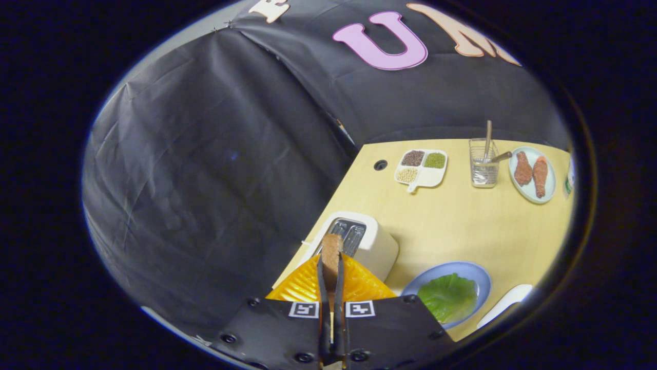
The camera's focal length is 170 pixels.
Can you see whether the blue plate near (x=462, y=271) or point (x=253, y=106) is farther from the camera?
Point (x=253, y=106)
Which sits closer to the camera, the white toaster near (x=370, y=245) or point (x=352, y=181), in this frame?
The white toaster near (x=370, y=245)
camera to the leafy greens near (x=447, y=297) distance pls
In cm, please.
19.5 centimeters
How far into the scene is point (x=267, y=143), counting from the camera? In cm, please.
61.4 centimeters
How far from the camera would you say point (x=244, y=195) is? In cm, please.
58.1 centimeters
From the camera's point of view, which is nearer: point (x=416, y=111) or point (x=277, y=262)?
Point (x=416, y=111)
